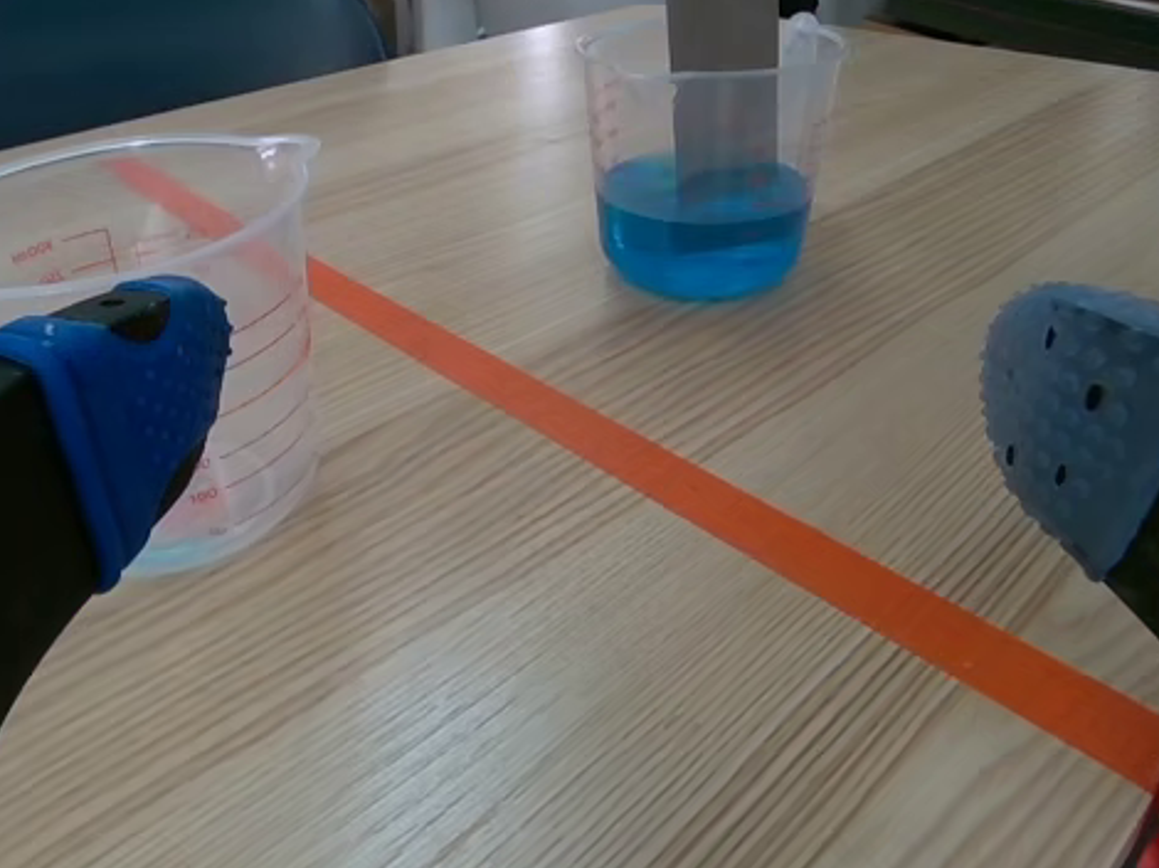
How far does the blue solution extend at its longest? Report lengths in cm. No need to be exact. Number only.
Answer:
7
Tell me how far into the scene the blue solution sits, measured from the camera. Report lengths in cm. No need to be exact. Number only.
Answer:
34
